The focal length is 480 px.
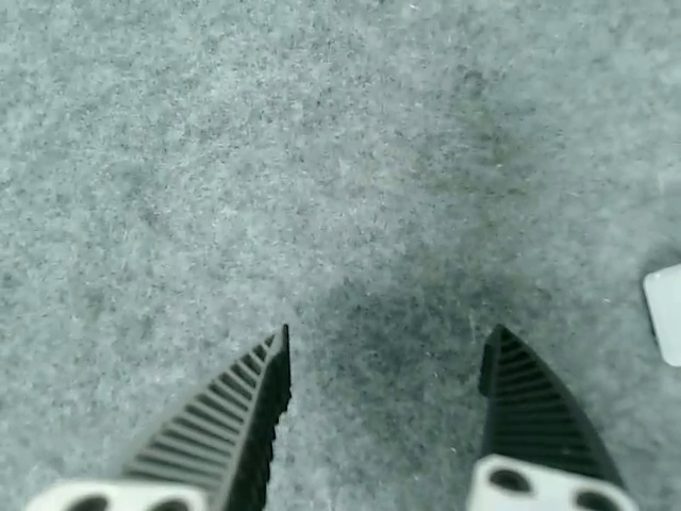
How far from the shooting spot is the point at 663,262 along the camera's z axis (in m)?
0.163

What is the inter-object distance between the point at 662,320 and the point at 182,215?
0.164 m

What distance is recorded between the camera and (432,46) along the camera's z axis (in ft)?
0.619

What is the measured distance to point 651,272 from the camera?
0.533 feet

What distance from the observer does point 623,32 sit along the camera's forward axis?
18.5cm

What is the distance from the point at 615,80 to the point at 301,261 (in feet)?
0.444

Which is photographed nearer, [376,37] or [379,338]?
[379,338]

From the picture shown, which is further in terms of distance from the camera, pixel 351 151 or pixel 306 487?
pixel 351 151

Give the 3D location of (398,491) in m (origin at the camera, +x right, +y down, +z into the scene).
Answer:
(0.019, 0.074, 0.151)

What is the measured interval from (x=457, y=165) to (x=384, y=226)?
3.5 cm

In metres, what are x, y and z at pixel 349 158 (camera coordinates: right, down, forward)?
(0.004, -0.037, 0.179)

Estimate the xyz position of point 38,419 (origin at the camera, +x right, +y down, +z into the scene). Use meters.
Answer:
(-0.102, 0.056, 0.164)

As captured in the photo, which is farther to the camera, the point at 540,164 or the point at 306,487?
the point at 540,164

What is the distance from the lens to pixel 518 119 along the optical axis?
0.179 m

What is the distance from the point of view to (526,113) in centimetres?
17.9

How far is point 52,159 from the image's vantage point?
0.186 metres

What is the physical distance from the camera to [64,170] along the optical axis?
0.185 meters

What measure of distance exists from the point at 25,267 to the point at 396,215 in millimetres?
138

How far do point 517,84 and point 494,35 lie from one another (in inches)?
0.91

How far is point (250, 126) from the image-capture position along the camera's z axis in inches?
7.27

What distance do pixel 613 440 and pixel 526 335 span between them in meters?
0.040
